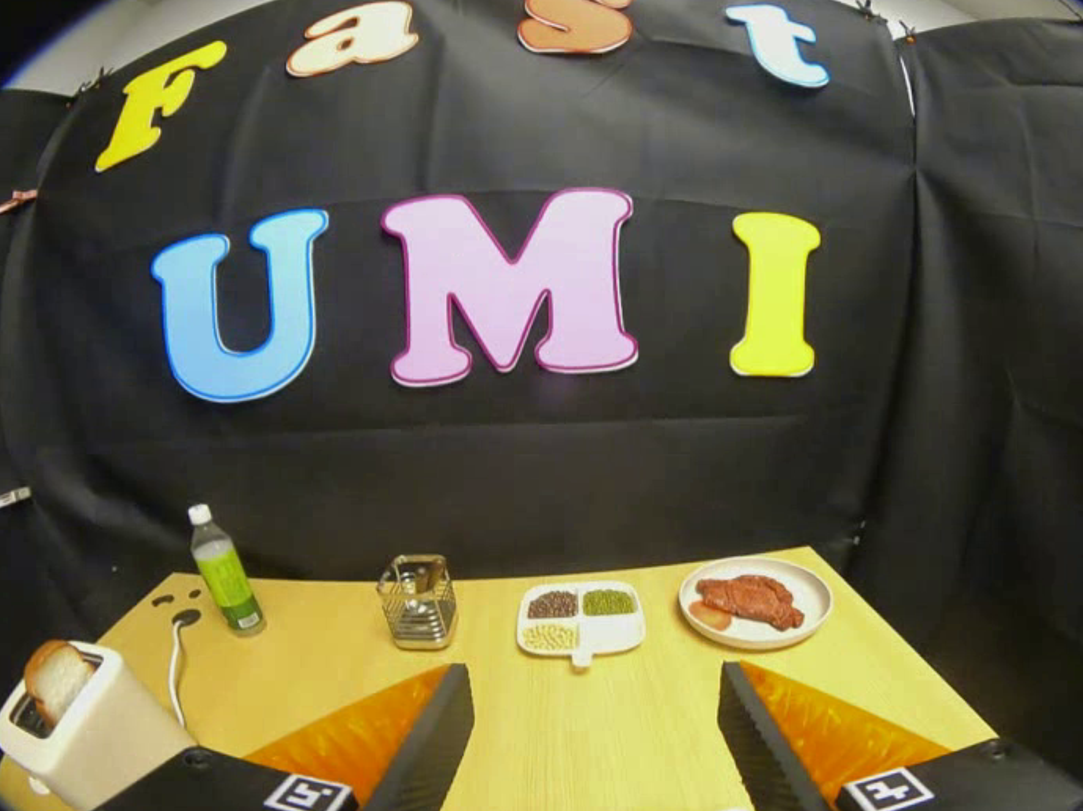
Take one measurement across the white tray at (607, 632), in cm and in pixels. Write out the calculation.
Actual span: about 16.2 cm
Opposite edges: (515, 628), (642, 622)
Span in pixels = sqrt((642 - 515)^2 + (628 - 622)^2) = 127 px
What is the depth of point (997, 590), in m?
0.69
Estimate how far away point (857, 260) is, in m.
0.76
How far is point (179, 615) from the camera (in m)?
0.59
